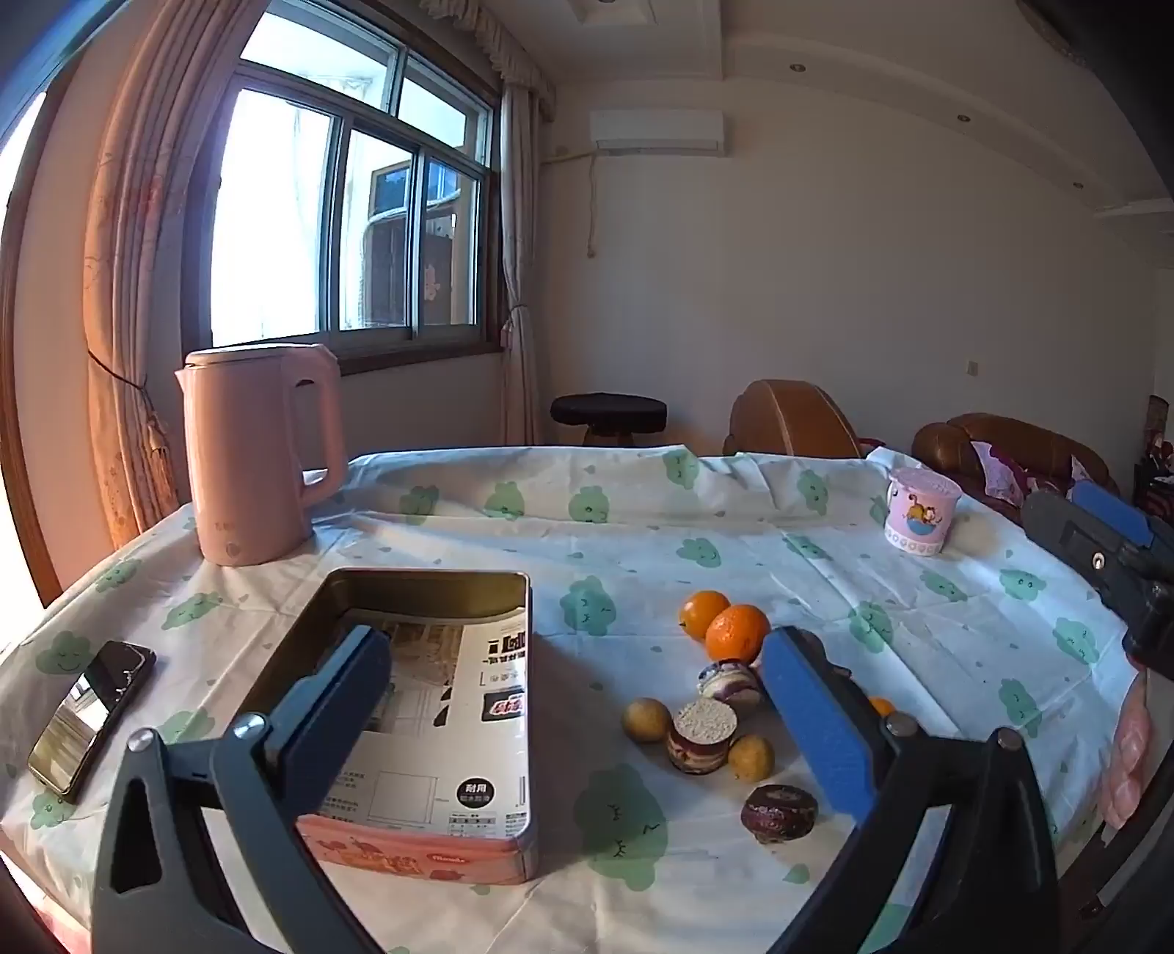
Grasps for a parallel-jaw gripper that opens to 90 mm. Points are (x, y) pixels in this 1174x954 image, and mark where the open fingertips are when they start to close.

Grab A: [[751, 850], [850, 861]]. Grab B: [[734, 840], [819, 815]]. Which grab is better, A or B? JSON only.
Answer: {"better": "B", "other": "slips"}

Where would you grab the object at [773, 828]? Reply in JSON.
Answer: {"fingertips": [[743, 862], [801, 787]]}

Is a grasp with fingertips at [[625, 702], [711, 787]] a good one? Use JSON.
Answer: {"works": true}

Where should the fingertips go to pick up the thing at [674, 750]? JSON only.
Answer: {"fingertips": [[617, 704], [718, 788]]}

